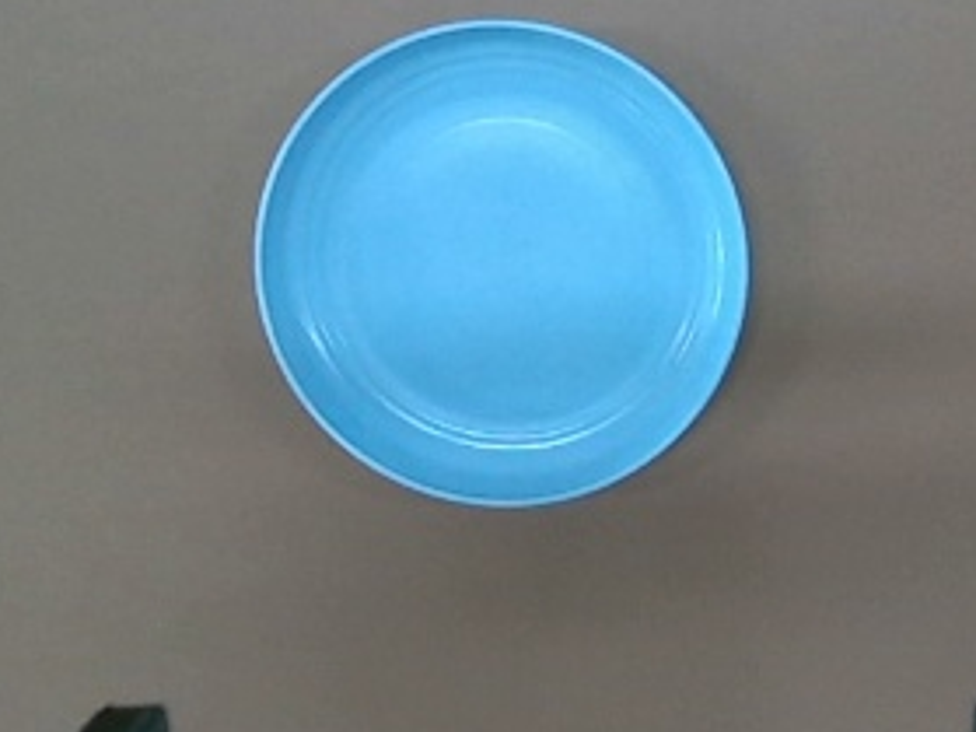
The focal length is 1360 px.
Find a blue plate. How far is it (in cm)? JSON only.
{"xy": [498, 239], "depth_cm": 56.0}
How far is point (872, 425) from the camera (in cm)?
57.5
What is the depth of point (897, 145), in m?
0.56
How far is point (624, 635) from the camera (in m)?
0.59
